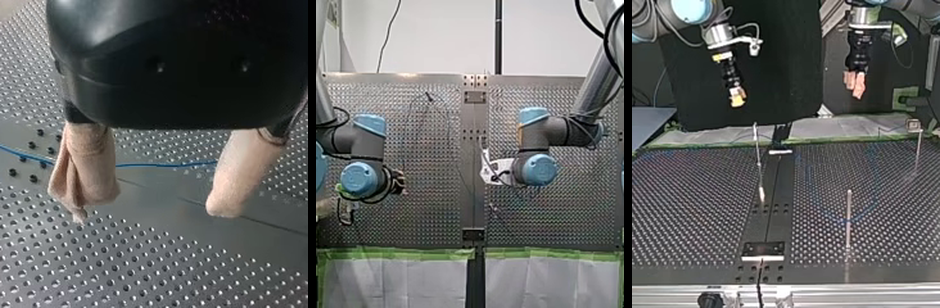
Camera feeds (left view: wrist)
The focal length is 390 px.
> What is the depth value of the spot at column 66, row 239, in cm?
48.4 cm.
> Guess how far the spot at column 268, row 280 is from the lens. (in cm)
49.9 cm.
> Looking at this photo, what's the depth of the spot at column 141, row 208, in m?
0.541 m.
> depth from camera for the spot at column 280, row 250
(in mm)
536 mm.
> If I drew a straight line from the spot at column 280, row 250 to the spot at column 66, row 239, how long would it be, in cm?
28.9 cm.
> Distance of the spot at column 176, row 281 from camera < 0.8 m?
Yes.
